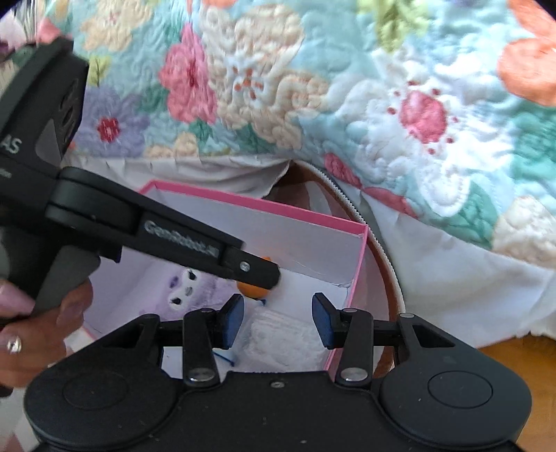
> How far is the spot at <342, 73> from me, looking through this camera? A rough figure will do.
15 centimetres
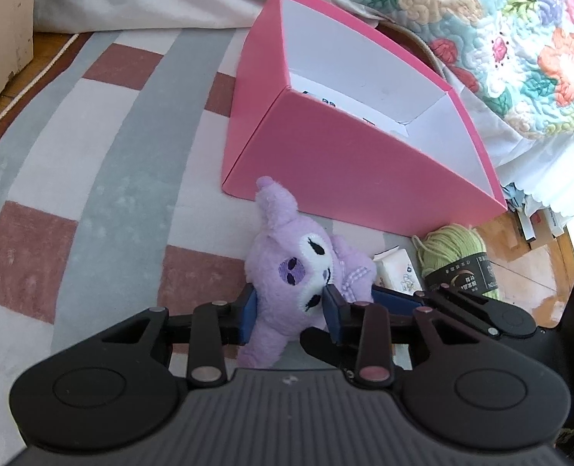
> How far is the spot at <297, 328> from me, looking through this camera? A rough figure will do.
14 centimetres
